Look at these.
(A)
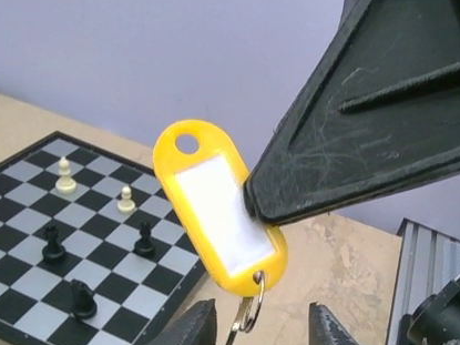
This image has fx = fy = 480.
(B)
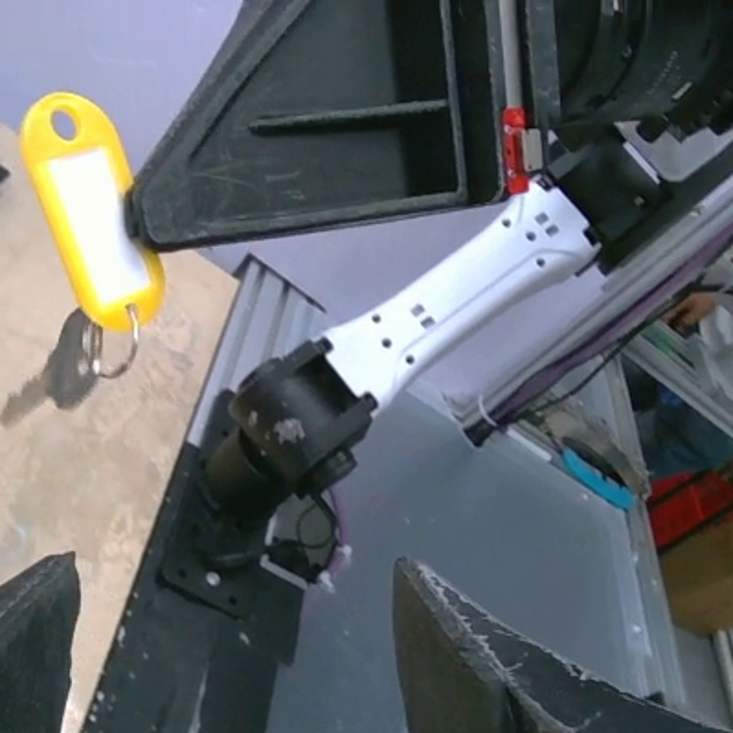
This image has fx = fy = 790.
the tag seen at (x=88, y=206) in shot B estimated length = 48 mm.
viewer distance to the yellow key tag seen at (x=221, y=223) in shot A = 118 mm.
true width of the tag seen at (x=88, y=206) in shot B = 17 mm.
